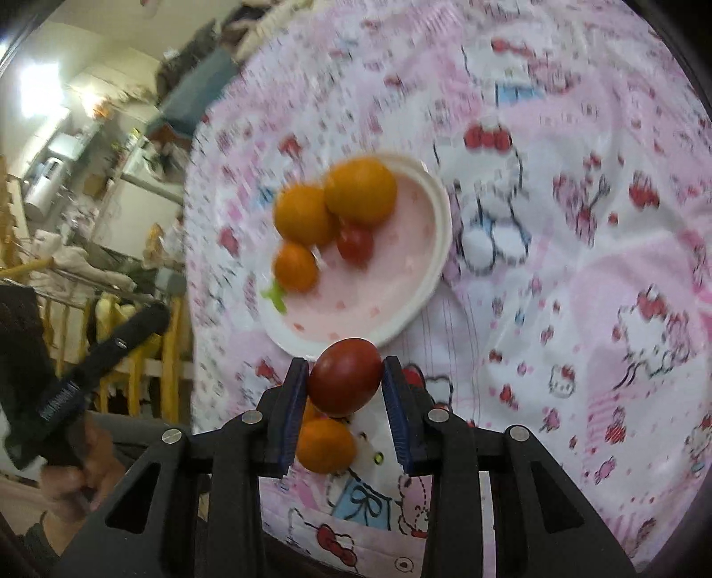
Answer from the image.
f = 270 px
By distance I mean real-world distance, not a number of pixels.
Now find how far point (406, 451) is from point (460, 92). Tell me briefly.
Best guess: 29.6 cm.
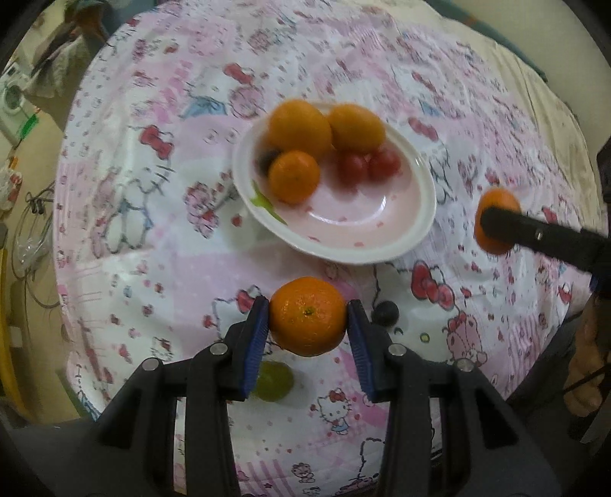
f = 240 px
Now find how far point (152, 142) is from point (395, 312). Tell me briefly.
Best guess: 27.3 cm.
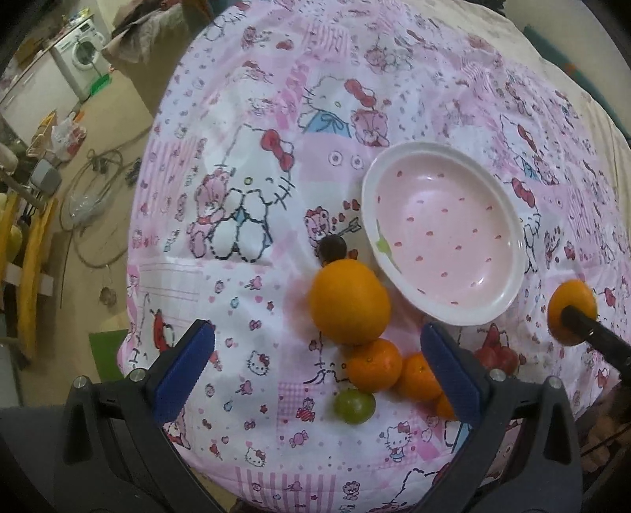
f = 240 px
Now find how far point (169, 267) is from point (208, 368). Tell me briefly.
Best guess: 9.4 cm.
